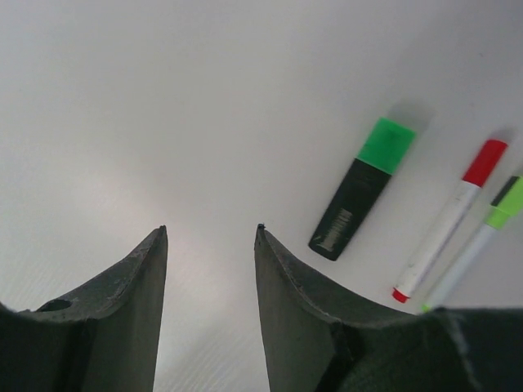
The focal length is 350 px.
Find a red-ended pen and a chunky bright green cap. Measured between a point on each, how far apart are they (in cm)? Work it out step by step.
Red-ended pen: pixel (449, 218), depth ≈ 23.3 cm
Chunky bright green cap: pixel (382, 153), depth ≈ 23.8 cm
Gap across the image ≈ 6.2 cm
Depth gap = 23.8 - 23.3 = 0.5 cm
Total distance = √(gap across the image² + depth gap²) = √(6.2² + 0.5²) = 6.2 cm
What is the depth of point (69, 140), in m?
0.333
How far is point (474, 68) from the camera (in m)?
0.227
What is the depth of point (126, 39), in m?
0.305
